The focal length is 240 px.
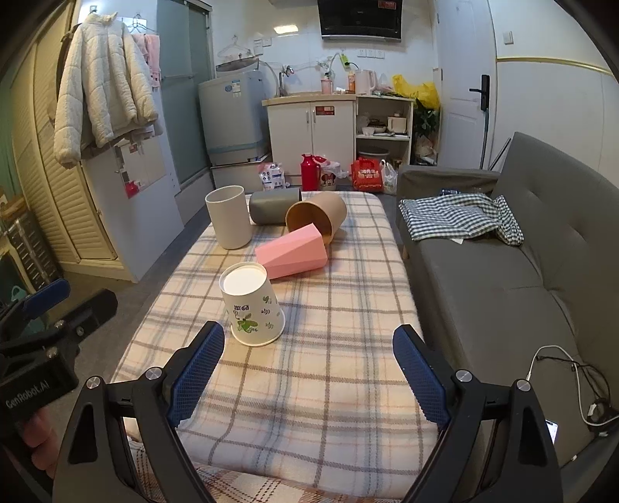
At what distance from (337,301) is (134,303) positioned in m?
1.213

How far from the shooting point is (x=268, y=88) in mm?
1819

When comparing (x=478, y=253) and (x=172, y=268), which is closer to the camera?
(x=478, y=253)

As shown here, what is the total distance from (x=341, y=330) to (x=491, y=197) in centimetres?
114.3

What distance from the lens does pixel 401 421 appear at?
18.4 cm

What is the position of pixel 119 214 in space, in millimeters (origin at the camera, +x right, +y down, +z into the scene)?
(-1022, -242, 964)

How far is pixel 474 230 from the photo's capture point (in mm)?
736

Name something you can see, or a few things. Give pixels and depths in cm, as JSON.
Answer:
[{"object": "plaid tablecloth", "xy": [329, 368], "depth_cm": 24.2}, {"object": "paper cup", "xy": [252, 304], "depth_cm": 23.8}]

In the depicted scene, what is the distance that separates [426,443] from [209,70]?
106.51 inches

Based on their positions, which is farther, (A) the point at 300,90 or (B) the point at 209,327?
(A) the point at 300,90

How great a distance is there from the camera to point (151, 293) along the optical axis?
1069 millimetres

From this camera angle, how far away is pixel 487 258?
0.663 meters

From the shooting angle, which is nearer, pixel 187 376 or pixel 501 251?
pixel 187 376

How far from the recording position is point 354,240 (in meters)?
0.433

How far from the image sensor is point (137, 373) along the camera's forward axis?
0.226 metres

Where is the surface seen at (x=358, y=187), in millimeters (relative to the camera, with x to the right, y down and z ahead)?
(387, -570, 1801)

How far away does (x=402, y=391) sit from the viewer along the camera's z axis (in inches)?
8.26

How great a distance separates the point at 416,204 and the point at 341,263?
0.718 metres
